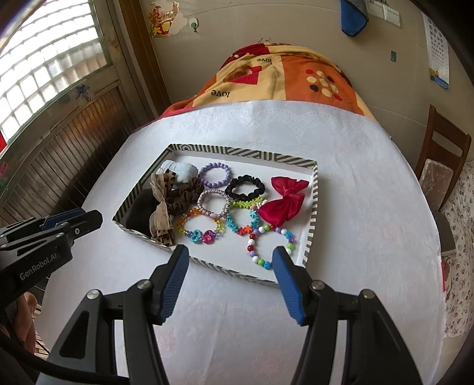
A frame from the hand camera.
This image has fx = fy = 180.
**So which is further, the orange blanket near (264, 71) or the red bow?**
the orange blanket

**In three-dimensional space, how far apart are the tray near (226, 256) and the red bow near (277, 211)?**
approx. 10.0 centimetres

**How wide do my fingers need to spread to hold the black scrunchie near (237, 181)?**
approx. 6.6 centimetres

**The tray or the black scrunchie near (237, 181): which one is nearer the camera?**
the tray

